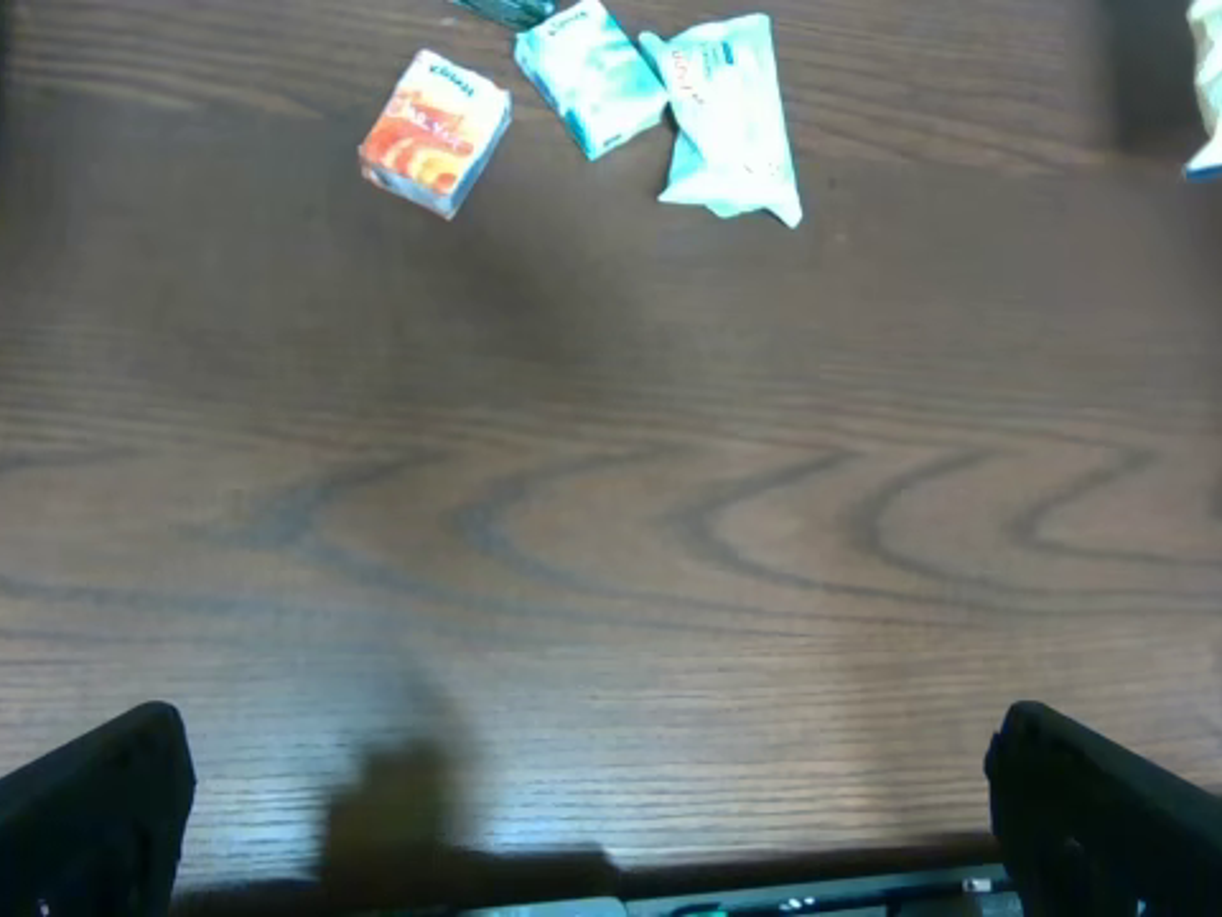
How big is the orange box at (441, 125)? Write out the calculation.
Physical span ≈ 7.6 cm
Edges: (399, 195), (473, 73)
Span in pixels = sqrt((473 - 399)^2 + (195 - 73)^2) = 143 px
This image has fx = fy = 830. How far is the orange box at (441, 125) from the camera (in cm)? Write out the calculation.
Distance from the camera = focal length * physical span / span in pixels = 830 * 7.6 / 143 = 44.1 cm
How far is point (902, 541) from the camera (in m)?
0.447
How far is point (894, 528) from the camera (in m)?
0.448
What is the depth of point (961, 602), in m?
0.446
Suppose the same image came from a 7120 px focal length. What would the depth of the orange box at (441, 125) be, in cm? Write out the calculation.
Distance from the camera = focal length * physical span / span in pixels = 7120 * 7.6 / 143 = 378.4 cm
